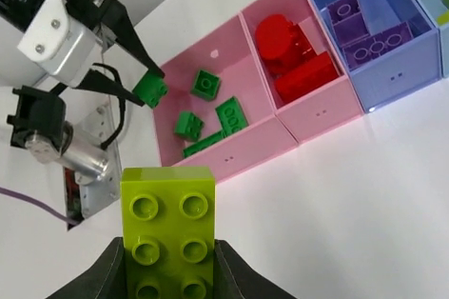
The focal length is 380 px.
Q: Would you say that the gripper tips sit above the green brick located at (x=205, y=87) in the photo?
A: No.
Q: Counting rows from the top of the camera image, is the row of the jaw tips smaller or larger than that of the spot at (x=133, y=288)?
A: Smaller.
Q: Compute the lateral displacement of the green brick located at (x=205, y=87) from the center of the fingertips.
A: Right by 4.5 cm.
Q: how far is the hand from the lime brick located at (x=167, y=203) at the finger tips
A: 3.0 cm.
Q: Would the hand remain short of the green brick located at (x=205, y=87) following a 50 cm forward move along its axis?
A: No.
